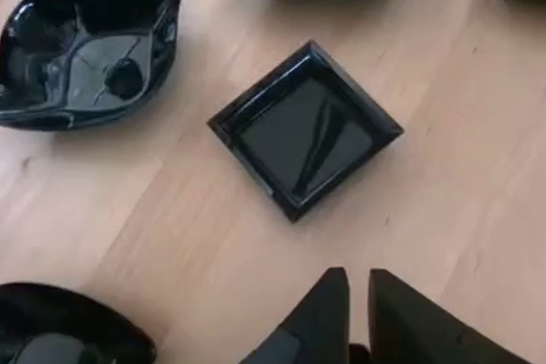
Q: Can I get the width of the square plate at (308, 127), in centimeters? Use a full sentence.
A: A gripper closing on the square plate at (308, 127) needs an opening of about 6.2 cm.
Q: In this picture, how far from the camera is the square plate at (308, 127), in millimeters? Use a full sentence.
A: The camera sees the square plate at (308, 127) at a depth of 210 mm.
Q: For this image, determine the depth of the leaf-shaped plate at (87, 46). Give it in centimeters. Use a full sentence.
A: The leaf-shaped plate at (87, 46) is at a depth of 23.2 cm.
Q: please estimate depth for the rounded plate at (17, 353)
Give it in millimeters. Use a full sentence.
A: The rounded plate at (17, 353) sits 179 mm from the camera.
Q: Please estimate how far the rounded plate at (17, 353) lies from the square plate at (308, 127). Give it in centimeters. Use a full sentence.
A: Measured in 3D, the distance from the rounded plate at (17, 353) to the square plate at (308, 127) is 15.4 cm.
